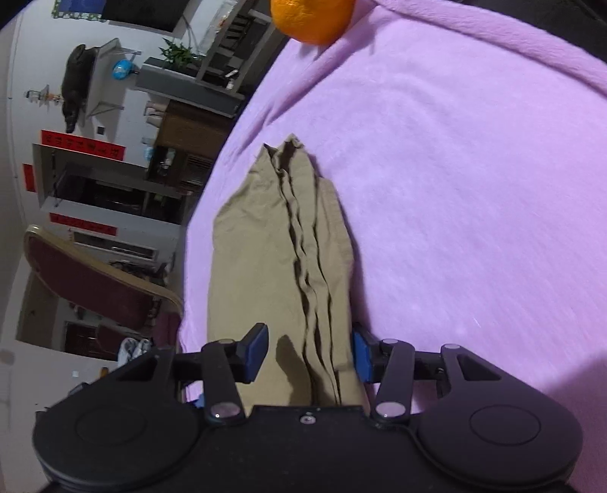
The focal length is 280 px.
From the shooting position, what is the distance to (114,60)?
1416 millimetres

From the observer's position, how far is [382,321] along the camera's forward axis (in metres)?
0.14

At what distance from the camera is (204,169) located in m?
2.33

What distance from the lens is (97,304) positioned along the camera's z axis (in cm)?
68.0

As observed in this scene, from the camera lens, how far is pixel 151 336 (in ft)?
2.06

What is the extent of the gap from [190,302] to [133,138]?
2.52 meters

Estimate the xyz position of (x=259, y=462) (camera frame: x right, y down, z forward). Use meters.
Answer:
(-0.009, 0.036, 0.041)

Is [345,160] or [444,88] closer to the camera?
[444,88]

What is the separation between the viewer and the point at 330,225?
0.17 metres

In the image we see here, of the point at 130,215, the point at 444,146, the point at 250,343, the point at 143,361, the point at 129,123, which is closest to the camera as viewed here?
the point at 143,361

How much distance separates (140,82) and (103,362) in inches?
125.90

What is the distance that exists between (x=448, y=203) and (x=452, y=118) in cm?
5.0

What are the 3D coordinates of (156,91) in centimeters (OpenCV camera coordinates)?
(-121.7, -134.9, 169.6)

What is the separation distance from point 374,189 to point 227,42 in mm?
2267

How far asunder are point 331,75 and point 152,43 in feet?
7.69

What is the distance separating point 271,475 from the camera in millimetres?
38

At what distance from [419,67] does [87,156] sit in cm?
337.3

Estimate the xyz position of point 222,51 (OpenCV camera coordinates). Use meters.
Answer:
(-0.667, -1.612, 1.636)

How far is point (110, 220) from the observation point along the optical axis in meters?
2.99

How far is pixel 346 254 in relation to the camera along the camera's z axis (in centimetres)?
15.5

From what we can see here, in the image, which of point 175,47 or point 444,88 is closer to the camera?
point 444,88

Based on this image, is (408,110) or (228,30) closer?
(408,110)

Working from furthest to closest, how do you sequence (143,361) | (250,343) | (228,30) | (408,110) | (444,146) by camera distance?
(228,30) → (408,110) → (444,146) → (250,343) → (143,361)
